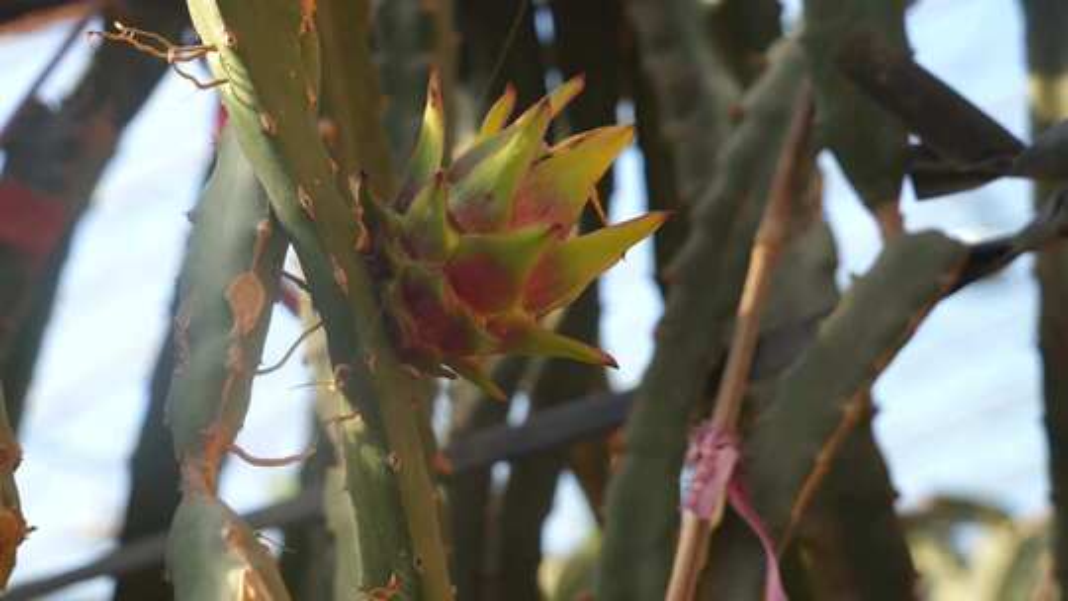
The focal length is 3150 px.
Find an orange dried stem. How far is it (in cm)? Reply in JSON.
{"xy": [163, 50], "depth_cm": 104.2}
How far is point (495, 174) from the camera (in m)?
0.673
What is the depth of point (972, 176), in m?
0.842
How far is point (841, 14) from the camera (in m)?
0.874
